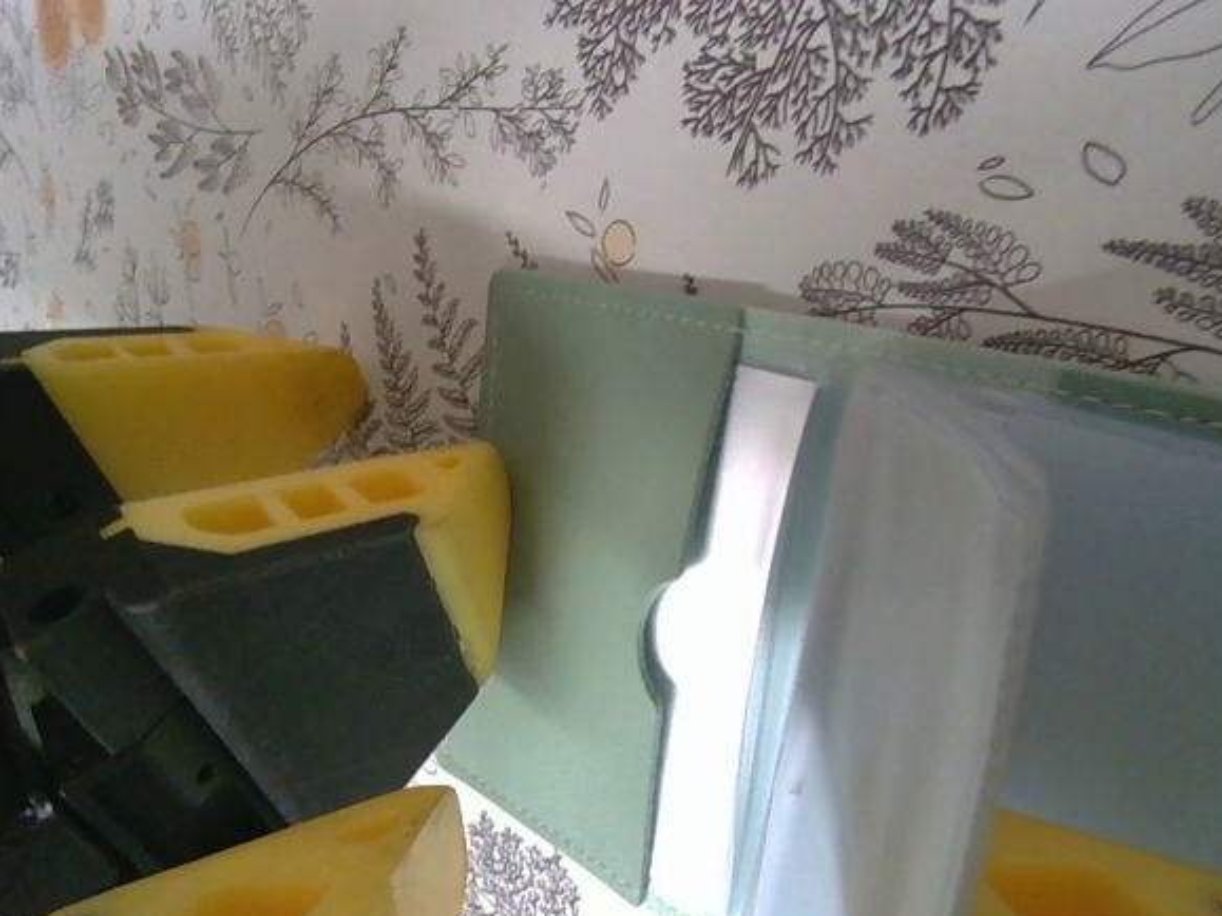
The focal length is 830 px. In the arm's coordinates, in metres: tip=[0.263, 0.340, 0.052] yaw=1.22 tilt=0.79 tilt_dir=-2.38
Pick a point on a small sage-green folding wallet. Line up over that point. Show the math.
Small sage-green folding wallet: at (1168, 705)
Going straight down, the gripper lands at: (824, 723)
Gap right in the image ≈ 0.044 m
Gap up in the image ≈ 0.014 m
Image right, in the arm's axes = (cos(yaw), sin(yaw)) = (cos(1.22), sin(1.22)) = (0.344, 0.939)
Image up, in the arm's axes = (-sin(yaw), cos(yaw)) = (-0.939, 0.344)
Move = gap right × image right + gap up × image up = 0.044 × (0.344, 0.939) + 0.014 × (-0.939, 0.344) = (0.002, 0.046) m
Target = tip + move = (0.263, 0.340) + (0.002, 0.046) = (0.265, 0.386) m
Distance to move = √(0.002² + 0.046²) = 0.046 m
Lined up to begin with (within 0.02 m)? 0.046 ≥ 0.02, so no
